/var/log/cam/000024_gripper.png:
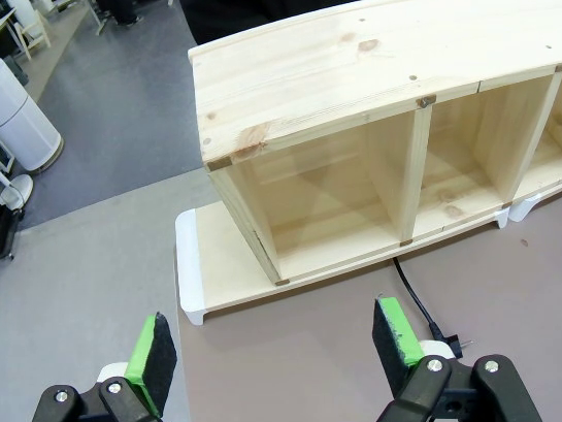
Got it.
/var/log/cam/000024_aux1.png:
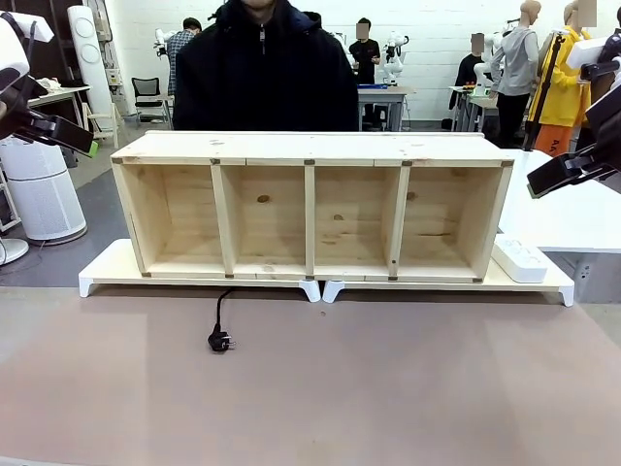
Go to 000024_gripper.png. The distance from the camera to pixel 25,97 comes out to 2005 millimeters.
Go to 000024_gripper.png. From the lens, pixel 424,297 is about 537 millimeters away.
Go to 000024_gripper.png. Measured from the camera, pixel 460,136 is 595 millimeters away.
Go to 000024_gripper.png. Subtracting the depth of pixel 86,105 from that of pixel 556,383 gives -2275 millimeters.
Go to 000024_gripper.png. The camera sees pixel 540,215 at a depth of 558 millimeters.
